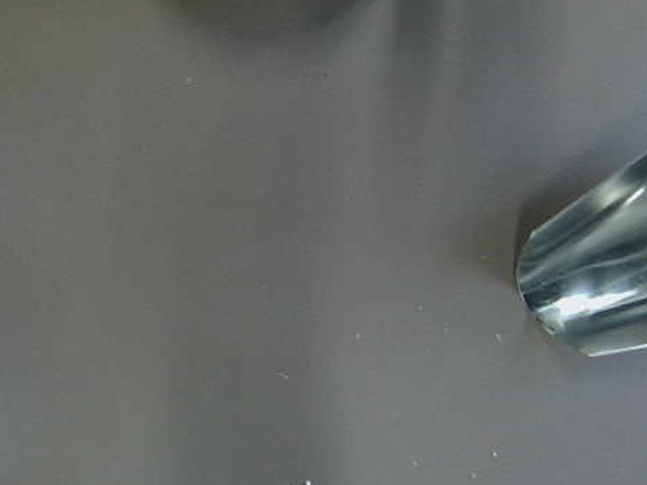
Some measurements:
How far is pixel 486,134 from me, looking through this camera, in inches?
Looks like 14.1 in.
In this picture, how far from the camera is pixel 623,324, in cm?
Depth: 33.7 cm.
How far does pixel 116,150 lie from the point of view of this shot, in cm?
Around 36.6 cm.
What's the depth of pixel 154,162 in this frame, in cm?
36.5 cm, roughly.
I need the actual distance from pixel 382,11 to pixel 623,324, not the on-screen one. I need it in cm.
Looks like 20.8 cm.
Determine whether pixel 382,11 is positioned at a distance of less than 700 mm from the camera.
yes
